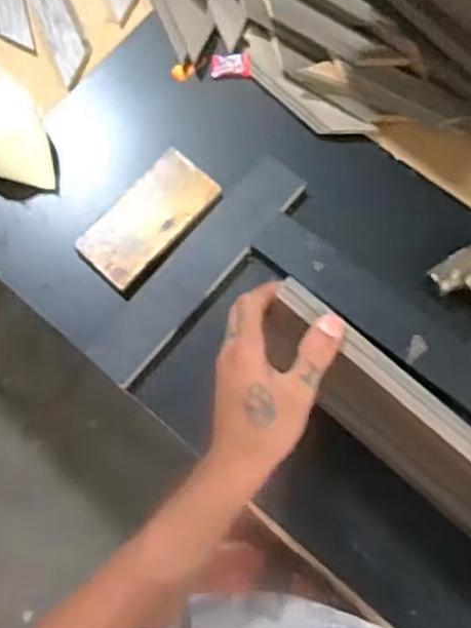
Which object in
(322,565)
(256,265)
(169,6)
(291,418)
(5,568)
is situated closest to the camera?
(291,418)

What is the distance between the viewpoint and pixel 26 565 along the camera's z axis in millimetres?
1405

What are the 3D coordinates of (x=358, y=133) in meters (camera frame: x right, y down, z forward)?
(0.131, -0.193, 0.692)

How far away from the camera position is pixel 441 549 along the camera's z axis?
0.617 meters

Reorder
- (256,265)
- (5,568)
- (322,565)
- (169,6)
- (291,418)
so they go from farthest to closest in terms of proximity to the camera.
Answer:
1. (5,568)
2. (169,6)
3. (256,265)
4. (322,565)
5. (291,418)

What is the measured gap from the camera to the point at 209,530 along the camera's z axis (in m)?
0.428

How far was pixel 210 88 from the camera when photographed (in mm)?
725

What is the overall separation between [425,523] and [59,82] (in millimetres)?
615

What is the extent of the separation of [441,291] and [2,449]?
1181mm

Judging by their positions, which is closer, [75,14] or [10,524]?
[75,14]

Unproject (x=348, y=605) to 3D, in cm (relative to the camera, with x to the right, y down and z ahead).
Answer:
(10.3, 26.7, 59.8)

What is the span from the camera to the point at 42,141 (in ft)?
2.282

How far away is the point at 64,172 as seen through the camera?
70.2 cm

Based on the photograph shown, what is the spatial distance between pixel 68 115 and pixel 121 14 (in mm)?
144

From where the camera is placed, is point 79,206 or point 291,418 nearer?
point 291,418

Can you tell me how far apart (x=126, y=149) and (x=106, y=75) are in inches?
3.74

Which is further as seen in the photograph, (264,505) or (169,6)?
(169,6)

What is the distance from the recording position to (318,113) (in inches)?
27.26

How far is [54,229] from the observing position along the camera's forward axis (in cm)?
69.3

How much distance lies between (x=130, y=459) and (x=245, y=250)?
3.203 ft

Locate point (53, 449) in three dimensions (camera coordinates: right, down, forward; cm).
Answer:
(-43.3, 32.3, 150.2)

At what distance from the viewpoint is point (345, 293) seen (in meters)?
0.658

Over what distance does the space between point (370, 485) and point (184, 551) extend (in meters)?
0.264
